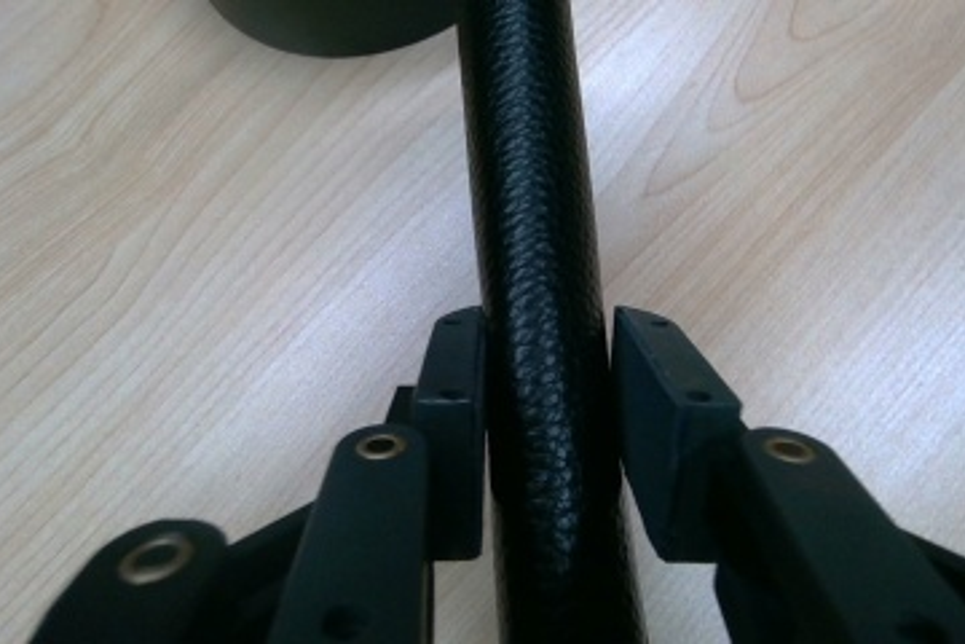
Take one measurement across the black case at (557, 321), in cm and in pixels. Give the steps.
True span ≈ 1.9 cm
Edges: (490, 328), (602, 317)
Apparent span = √((602 - 490)² + (328 - 317)²) = 113 px
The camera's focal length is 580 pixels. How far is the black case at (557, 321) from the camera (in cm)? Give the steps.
Depth = focal length × true span / apparent span = 580 × 1.9 / 113 = 9.8 cm
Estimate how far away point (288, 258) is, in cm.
19.9
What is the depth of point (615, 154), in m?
0.195
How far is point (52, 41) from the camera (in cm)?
23.4
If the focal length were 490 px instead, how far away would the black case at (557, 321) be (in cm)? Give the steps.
Depth = focal length × true span / apparent span = 490 × 1.9 / 113 = 8.2 cm
